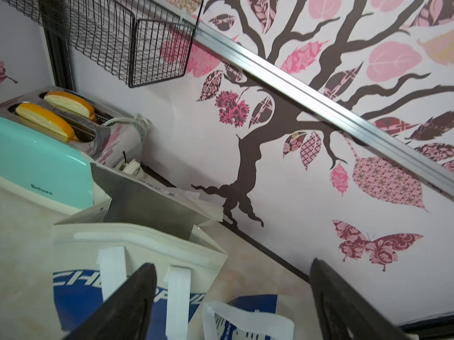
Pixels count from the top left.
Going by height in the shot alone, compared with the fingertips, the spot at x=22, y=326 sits lower.
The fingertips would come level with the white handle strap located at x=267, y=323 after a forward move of 7.4 cm.
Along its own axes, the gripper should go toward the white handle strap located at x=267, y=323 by 4.4 cm right and 20.1 cm down.
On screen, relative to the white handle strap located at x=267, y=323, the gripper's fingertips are higher.
